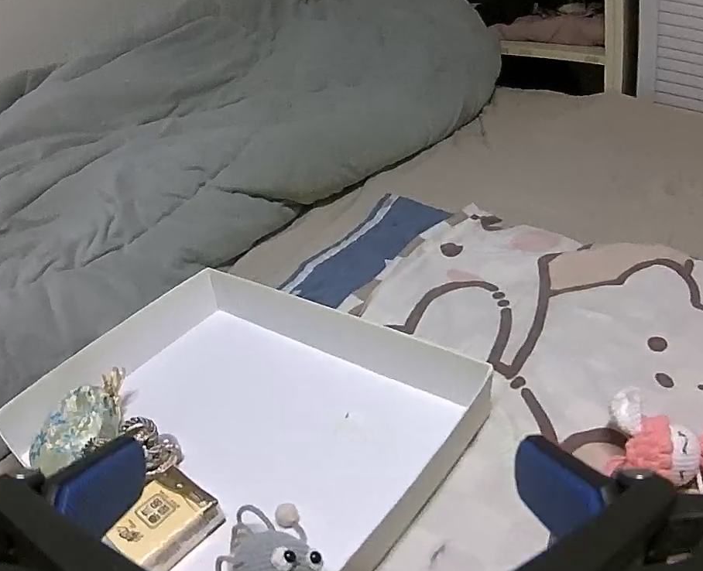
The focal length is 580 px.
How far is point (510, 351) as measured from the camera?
49.4 cm

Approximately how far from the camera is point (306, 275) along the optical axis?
2.120ft

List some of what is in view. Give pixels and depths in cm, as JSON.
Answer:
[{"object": "pink crocheted toy", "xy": [695, 446], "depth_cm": 32.9}, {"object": "floral pouch", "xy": [72, 431], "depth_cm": 41.5}, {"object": "grey knitted toy", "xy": [273, 559], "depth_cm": 29.0}, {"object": "white shallow box", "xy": [354, 330], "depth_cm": 48.7}, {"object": "gold packet", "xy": [165, 524], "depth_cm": 34.1}]

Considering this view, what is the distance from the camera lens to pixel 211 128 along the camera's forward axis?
0.739 metres

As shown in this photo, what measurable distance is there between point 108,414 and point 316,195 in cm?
45.0

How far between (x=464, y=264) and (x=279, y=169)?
277 millimetres

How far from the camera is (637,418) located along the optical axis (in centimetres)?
35.9

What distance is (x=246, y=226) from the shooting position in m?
0.695

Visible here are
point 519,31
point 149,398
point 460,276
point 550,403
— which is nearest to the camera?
point 550,403

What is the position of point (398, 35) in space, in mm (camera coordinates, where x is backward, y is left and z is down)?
(-1009, -90, -468)

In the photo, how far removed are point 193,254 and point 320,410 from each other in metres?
0.271

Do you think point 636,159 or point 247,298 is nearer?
point 247,298

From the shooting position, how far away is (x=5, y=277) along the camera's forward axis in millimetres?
521

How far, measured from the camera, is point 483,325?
533 mm

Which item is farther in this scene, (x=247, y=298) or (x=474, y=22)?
(x=474, y=22)

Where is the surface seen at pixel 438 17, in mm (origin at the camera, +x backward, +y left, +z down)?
(-1031, -172, -523)

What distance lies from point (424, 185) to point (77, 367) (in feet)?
1.769

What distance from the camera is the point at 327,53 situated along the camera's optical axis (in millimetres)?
971
